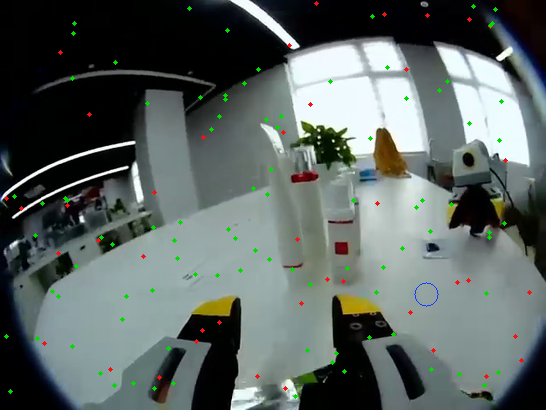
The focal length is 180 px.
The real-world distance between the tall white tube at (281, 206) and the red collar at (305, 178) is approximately 8 centimeters.
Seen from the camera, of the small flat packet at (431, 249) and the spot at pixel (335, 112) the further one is the spot at pixel (335, 112).
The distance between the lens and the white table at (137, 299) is 21 centimeters.
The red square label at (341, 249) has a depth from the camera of 19 centimeters.
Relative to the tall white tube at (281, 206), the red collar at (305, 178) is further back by 6 centimeters.
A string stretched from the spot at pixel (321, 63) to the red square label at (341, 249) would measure 278 centimeters.
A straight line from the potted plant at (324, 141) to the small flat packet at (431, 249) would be 80 centimeters long.
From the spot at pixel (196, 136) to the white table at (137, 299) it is 369 centimeters.
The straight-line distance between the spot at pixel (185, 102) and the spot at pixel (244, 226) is 358 centimeters.
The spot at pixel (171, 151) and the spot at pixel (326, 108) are 226 centimeters apart.
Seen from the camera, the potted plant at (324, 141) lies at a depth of 88 centimeters.
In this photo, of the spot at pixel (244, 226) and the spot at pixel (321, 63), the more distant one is the spot at pixel (321, 63).
